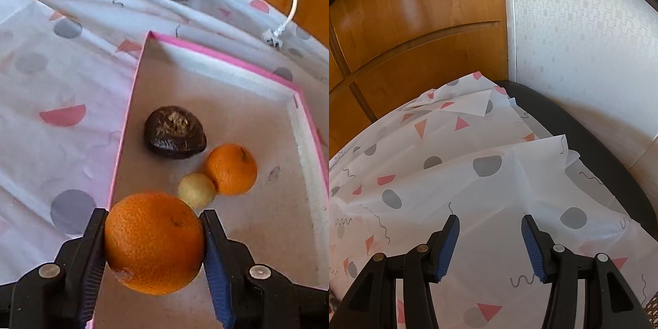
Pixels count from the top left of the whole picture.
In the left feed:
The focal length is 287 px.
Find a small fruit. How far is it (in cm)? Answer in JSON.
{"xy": [196, 189], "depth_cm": 18.5}
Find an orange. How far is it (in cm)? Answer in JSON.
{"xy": [154, 243], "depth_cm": 8.9}
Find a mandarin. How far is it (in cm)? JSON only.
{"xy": [230, 168], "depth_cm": 19.1}
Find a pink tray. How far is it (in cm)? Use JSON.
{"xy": [313, 145], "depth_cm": 25.3}
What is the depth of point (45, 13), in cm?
27.7
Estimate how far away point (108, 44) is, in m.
0.28
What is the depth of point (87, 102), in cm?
23.1
